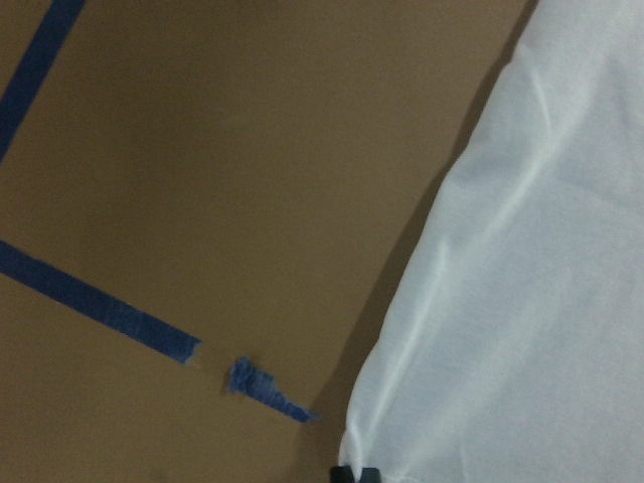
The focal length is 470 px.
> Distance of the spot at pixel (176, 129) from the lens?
Close to 16.3 centimetres.
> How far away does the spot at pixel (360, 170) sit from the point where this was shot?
16.5 centimetres, roughly.
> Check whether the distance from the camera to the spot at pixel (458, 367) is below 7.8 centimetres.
No
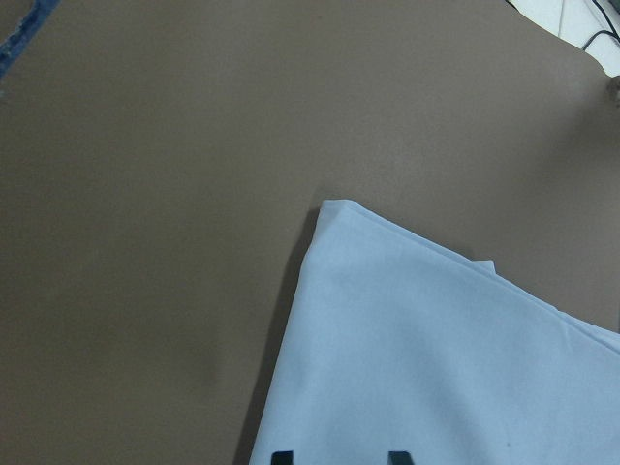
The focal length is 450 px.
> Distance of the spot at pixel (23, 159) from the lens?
Close to 19.2 centimetres.
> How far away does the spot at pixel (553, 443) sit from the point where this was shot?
26.3 centimetres, roughly.
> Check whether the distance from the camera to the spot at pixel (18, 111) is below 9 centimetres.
No
